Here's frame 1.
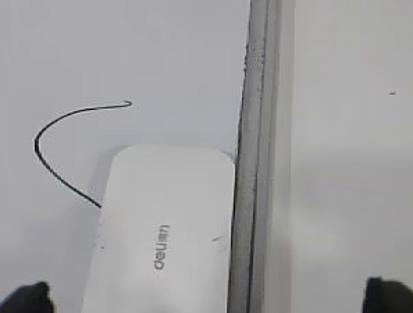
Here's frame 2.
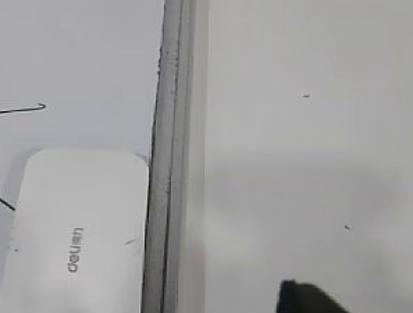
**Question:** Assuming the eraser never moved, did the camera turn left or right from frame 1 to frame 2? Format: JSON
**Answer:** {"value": "right"}

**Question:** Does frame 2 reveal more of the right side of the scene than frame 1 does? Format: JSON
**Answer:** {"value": "yes"}

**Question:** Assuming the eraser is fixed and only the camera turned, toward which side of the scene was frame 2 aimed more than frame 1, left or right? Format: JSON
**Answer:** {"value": "right"}

